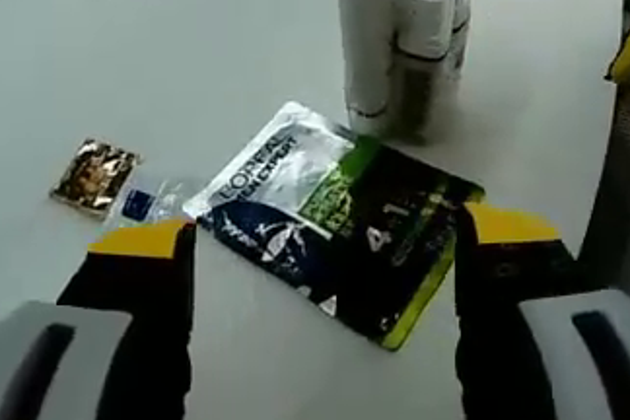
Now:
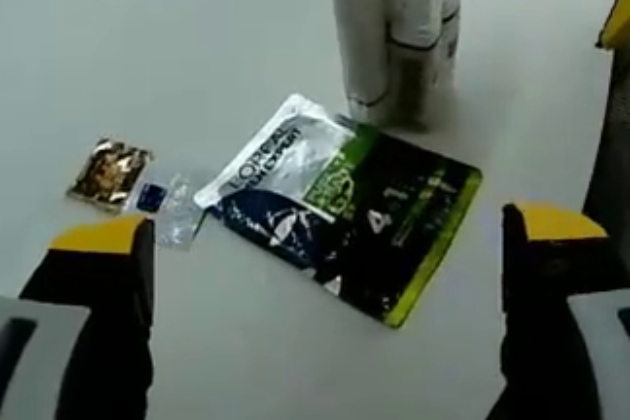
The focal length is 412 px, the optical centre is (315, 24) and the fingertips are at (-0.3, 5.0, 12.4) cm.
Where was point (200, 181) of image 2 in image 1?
[189, 190]
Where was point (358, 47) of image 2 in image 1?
[363, 55]
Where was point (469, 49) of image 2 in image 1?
[476, 62]
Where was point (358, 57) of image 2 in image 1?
[362, 65]
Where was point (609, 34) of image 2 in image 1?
[620, 67]
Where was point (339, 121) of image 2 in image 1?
[337, 131]
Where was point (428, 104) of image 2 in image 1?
[432, 117]
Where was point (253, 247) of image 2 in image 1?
[244, 262]
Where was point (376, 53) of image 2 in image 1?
[381, 62]
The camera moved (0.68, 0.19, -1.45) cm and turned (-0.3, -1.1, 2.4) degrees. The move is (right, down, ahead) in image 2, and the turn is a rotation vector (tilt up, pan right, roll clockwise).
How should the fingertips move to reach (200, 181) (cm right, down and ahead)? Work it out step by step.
In image 1: (189, 190)
Lens distortion: too large to triangulate
Depth by eye ≈ 27.4 cm
Right of the camera ≈ -8.3 cm
Down from the camera ≈ 11.4 cm
Offset = (right, down, depth) - fingertips = (-8.3, 11.4, 27.4) - (-0.3, 5.0, 12.4) = (-8.0, 6.4, 15.0) cm
Would closing now pinch that exact spot? no
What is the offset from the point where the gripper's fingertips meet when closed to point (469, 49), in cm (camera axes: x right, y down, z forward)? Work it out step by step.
In image 1: (476, 62)
Lens distortion: too large to triangulate
Depth by eye ≈ 34.2 cm
Right of the camera ≈ 13.5 cm
Down from the camera ≈ 2.2 cm
Offset = (right, down, depth) - fingertips = (13.5, 2.2, 34.2) - (-0.3, 5.0, 12.4) = (13.8, -2.8, 21.8) cm
Would closing now pinch that exact spot? no
